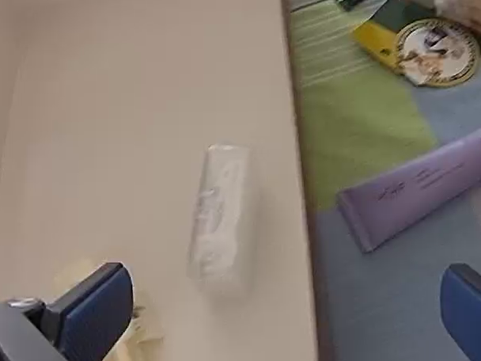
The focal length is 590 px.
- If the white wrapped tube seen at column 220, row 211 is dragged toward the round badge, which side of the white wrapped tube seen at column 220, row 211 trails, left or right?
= left
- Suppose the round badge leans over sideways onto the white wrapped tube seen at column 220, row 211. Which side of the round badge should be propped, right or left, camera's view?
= left
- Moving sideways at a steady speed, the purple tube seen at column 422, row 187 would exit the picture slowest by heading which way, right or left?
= left
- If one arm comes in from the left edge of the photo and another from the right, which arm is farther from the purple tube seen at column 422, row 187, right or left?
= left
